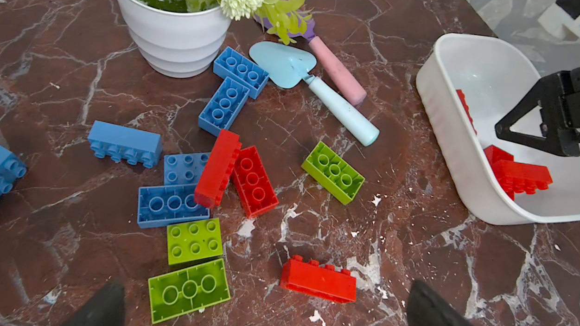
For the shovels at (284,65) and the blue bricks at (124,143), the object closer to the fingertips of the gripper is the blue bricks.
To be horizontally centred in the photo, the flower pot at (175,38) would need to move right.
